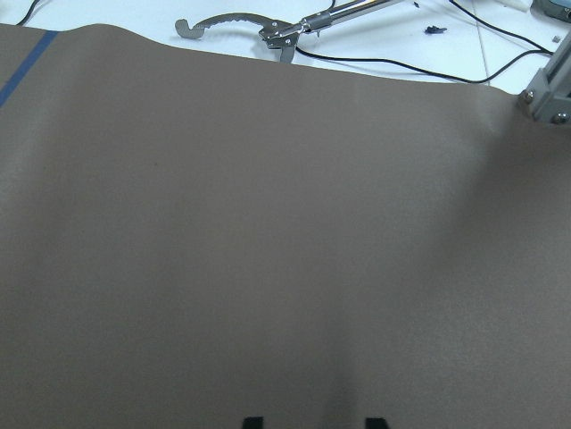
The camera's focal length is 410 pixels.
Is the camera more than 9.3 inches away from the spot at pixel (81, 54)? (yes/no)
Yes.
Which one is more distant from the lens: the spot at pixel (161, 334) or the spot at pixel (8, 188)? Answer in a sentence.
The more distant is the spot at pixel (8, 188).
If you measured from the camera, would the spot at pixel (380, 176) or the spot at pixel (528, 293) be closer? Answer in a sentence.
The spot at pixel (528, 293) is the nearer one.
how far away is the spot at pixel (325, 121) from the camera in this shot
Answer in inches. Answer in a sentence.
It's about 11.5 inches away.
